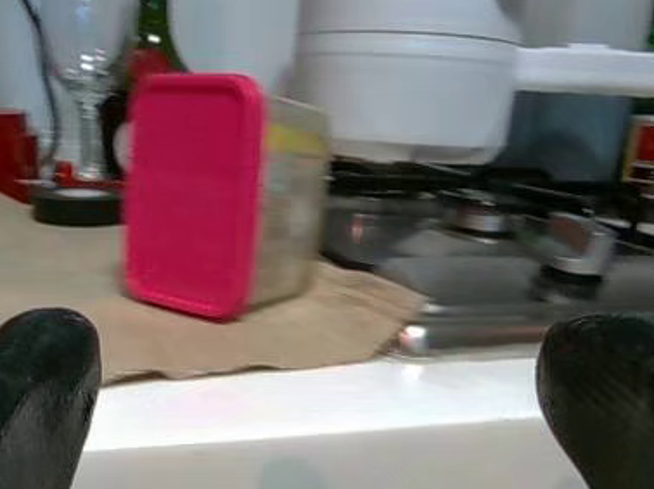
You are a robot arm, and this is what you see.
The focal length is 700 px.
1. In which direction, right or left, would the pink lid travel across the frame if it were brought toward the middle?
right
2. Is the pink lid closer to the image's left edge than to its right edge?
yes
